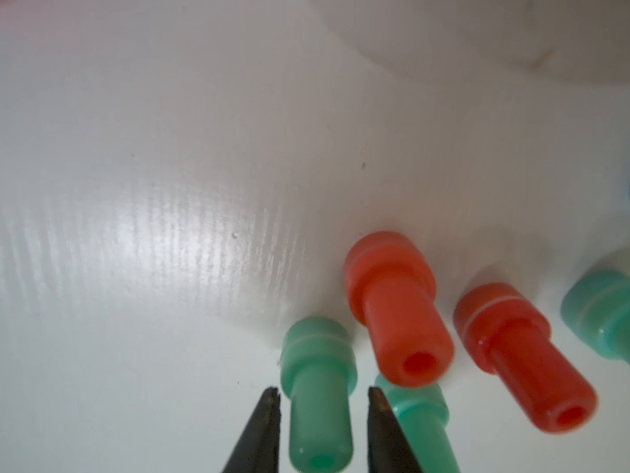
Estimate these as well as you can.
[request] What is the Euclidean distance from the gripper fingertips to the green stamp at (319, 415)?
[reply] 1.4 cm.
